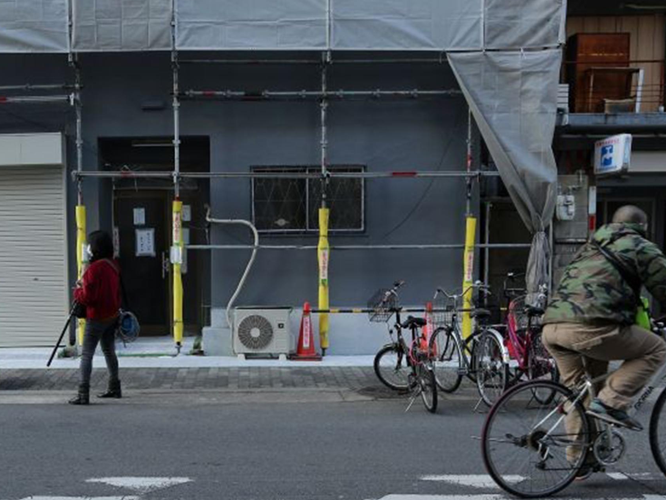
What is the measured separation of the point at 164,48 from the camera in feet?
30.5

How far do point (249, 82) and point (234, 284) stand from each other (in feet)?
9.89

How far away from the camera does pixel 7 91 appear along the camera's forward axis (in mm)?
10121

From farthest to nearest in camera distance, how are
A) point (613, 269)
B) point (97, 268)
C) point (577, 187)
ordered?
point (577, 187)
point (97, 268)
point (613, 269)

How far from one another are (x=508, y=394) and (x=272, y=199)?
20.9 ft

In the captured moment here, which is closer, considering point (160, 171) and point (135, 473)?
point (135, 473)

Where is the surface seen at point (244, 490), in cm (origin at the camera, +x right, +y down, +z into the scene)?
(-62, 168, 472)

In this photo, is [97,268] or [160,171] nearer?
[97,268]

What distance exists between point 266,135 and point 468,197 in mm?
3149

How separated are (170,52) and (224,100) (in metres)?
1.02

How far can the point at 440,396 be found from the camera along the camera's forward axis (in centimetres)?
778

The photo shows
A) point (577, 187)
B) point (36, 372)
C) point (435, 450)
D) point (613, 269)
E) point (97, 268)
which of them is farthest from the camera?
point (577, 187)

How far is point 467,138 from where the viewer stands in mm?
9959

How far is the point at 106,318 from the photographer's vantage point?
7343mm

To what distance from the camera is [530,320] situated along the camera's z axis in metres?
7.41

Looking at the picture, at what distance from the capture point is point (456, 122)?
10.2 meters

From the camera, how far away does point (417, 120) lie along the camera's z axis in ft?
33.4

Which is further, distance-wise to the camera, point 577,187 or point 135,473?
point 577,187

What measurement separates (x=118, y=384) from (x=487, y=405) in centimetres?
406

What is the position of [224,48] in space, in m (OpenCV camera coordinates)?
(-1.50, -2.78, 9.35)

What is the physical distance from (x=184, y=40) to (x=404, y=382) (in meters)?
5.45

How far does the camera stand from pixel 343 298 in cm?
1027

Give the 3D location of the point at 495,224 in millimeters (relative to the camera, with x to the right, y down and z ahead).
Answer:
(2793, -438, 11734)
